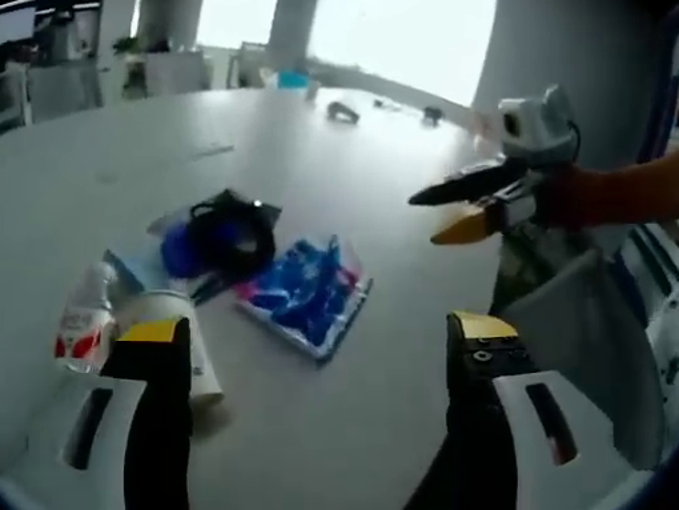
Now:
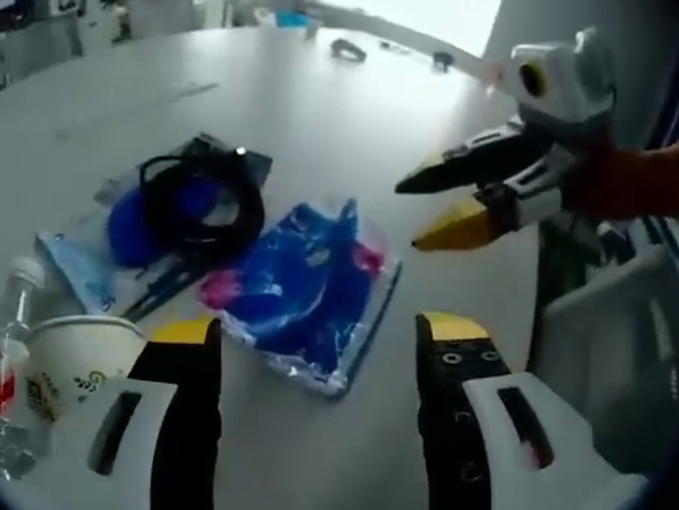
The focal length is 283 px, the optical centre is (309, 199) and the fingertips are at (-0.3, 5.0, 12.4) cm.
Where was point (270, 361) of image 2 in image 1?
[280, 331]
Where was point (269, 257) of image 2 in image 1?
[279, 274]
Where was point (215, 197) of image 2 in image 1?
[241, 233]
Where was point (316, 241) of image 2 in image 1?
[310, 264]
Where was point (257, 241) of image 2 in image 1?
[271, 263]
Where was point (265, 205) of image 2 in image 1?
[275, 241]
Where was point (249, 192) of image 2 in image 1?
[264, 232]
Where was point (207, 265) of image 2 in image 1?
[236, 278]
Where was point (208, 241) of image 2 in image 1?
[237, 263]
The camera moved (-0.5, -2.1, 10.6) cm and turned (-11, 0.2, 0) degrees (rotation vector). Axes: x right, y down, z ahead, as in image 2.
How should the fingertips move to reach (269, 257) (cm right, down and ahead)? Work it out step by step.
In image 1: (279, 274)
Lens distortion: small
With the camera's turn undone = (279, 274) rotated by (11, -0.2, 0) degrees = (279, 218)
Parallax in y = 218 - 257 = -39 px
Pixels from centre = 218 - 199 = 19 px
Depth = (focal length × move down - pixels from centre × move ahead) / parallax = (283 × (-2.1) - 19 × 10.6) / (-39) = (-594.3 - 201.4) / (-39) = -795.7 / (-39) = 20.4 cm
Right of the camera ≈ -3.0 cm
Down from the camera ≈ 4.3 cm
From the fingertips = (right, down, depth) - fingertips = (-3.0, 4.3, 20.4) - (-0.3, 5.0, 12.4) = (-2.7, -0.7, 8.0) cm
Between the fingers? no
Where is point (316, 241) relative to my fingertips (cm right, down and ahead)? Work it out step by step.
In image 1: (310, 264)
Lens distortion: small
With the camera's turn undone = (310, 264) rotated by (11, -0.2, 0) degrees = (309, 209)
Parallax in y = 209 - 241 = -32 px
Pixels from centre = 209 - 199 = 10 px
Depth = (focal length × move down - pixels from centre × move ahead) / parallax = (283 × (-2.1) - 10 × 10.6) / (-32) = (-594.3 - 106) / (-32) = -700.3 / (-32) = 21.9 cm
Right of the camera = (x - centre x) × depth / focal length = (316 - 309) × 21.9 / 283 = 0.5 cm
Down from the camera = (y - centre y) × depth / focal length = (241 - 199) × 21.9 / 283 = 3.3 cm
From the fingertips = (right, down, depth) - fingertips = (0.5, 3.3, 21.9) - (-0.3, 5.0, 12.4) = (0.8, -1.7, 9.5) cm
Between the fingers? no
